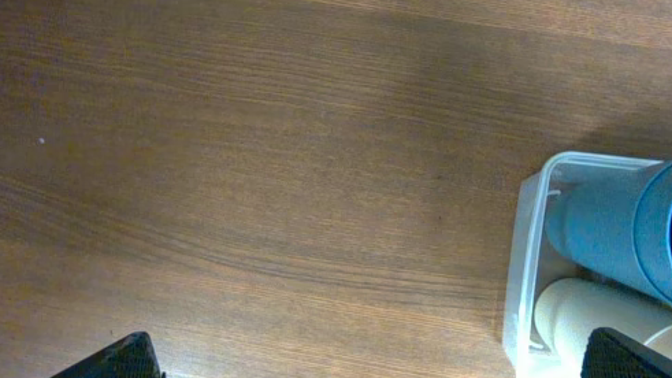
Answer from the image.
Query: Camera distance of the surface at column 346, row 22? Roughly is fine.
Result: 0.44 meters.
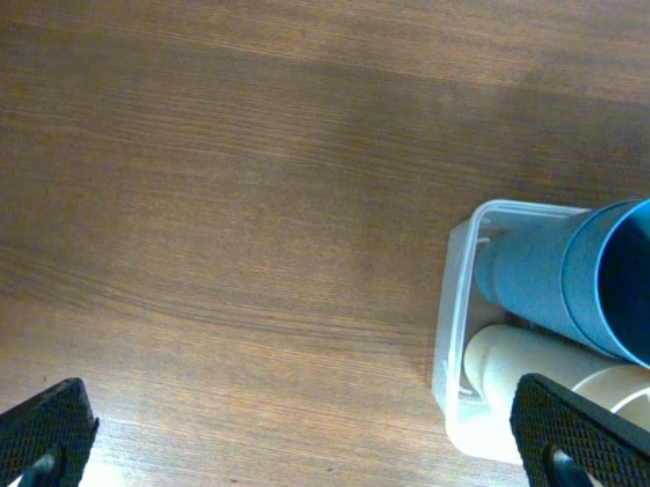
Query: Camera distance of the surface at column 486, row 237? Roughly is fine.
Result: 0.40 meters.
